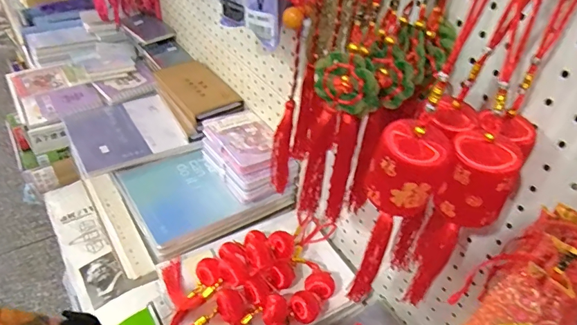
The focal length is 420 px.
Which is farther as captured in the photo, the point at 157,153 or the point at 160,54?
the point at 160,54

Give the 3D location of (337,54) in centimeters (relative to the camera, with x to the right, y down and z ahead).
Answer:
(3.9, -8.6, 33.7)

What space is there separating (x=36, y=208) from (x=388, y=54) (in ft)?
5.629

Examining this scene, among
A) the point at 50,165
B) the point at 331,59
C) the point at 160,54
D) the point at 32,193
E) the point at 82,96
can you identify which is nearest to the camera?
the point at 331,59

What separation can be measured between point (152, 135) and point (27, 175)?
494 millimetres

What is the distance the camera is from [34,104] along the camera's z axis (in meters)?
0.862

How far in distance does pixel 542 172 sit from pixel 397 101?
13.6 centimetres

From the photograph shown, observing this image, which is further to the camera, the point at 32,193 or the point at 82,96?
the point at 32,193

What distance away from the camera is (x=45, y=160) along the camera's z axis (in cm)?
111.3

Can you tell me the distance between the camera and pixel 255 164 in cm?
67.2

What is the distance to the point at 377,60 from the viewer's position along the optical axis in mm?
346

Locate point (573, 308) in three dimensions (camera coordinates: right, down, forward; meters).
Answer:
(0.161, 0.082, 0.238)

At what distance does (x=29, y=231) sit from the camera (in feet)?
5.299

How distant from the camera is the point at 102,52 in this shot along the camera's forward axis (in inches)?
39.85

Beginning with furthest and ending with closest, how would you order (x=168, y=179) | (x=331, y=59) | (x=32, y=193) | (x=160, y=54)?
(x=32, y=193) > (x=160, y=54) > (x=168, y=179) > (x=331, y=59)

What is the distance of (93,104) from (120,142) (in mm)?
154

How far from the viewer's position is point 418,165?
0.286m

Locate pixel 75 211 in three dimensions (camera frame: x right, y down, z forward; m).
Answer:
(-0.491, 0.114, 0.975)

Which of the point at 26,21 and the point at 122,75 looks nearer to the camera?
the point at 122,75

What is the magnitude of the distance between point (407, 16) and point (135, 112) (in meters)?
0.634

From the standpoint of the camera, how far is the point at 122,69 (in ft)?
3.004

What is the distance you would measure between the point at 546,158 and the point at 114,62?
858mm

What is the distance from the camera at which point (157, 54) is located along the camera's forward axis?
0.974m
